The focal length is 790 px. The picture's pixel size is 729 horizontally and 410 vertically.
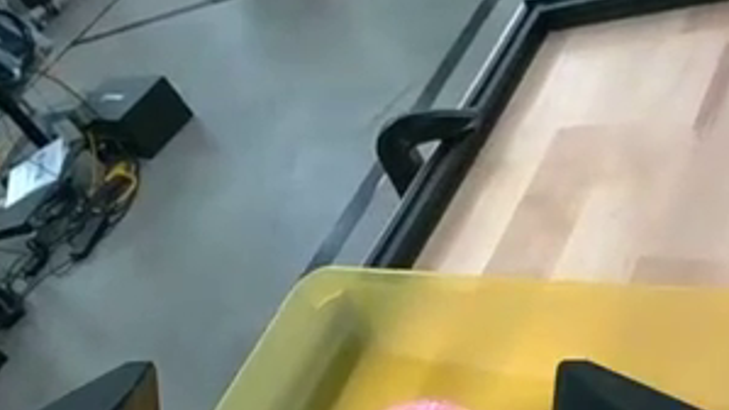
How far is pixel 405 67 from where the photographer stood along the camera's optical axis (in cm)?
280.3

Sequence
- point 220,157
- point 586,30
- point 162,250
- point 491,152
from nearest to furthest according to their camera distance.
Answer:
point 491,152
point 586,30
point 162,250
point 220,157

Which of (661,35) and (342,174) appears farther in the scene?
(342,174)

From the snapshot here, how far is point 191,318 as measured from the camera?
2.297 meters

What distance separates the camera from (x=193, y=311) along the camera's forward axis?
7.622ft

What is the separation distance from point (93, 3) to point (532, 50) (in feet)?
19.087

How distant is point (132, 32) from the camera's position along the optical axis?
4900 millimetres

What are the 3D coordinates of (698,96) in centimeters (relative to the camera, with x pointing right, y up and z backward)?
(20.0, 6.5, -50.3)

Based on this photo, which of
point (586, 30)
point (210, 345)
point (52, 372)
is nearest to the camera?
point (586, 30)

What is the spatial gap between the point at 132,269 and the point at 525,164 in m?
2.367

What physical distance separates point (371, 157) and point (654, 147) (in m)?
1.991

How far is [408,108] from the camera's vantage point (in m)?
2.578

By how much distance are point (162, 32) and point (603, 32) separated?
428.3 centimetres

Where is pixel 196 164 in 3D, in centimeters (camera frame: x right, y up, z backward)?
(-66.6, 15.7, -307.0)

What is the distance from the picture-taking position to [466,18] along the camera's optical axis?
2.833 meters

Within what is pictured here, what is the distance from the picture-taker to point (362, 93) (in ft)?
9.208

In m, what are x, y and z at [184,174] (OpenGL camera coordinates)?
(-0.714, 0.119, -3.065)

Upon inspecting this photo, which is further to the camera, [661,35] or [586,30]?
[586,30]

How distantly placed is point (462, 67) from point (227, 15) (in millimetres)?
1956

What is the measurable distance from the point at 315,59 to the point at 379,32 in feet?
0.927

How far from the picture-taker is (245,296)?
2.246m

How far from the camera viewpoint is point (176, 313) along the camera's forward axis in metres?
2.358
